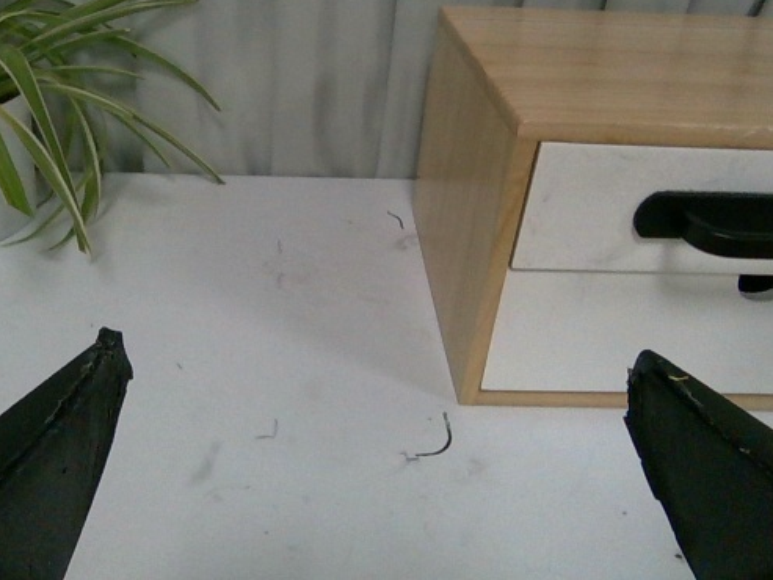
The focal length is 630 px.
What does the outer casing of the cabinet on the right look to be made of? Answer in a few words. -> Light wood or wood-effect board
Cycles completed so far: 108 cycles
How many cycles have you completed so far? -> 108 cycles
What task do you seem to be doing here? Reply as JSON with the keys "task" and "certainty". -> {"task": "possibly opening or closing a drawer", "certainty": "low"}
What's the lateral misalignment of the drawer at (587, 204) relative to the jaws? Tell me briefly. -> I'd say 14.0 cm to the right.
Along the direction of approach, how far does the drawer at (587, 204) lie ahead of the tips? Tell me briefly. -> About 21.6 cm, forward only.
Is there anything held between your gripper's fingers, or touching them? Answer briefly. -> Nothing, the gripper is empty
